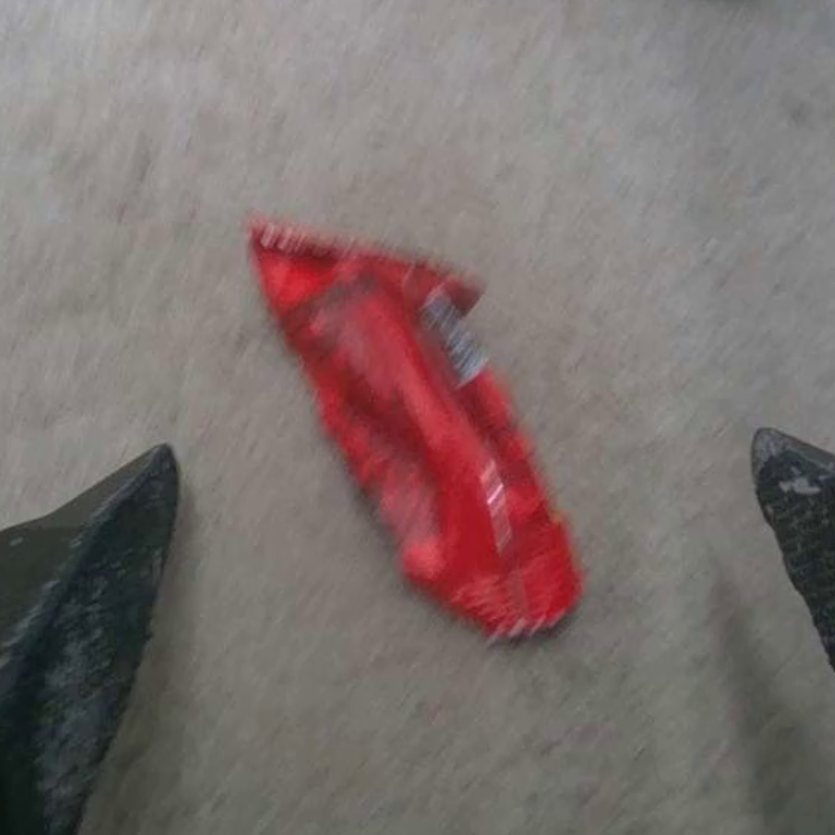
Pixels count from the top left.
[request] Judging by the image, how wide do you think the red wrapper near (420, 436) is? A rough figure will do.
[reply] 32 mm
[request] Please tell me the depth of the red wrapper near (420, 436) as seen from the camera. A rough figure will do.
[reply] 132 mm
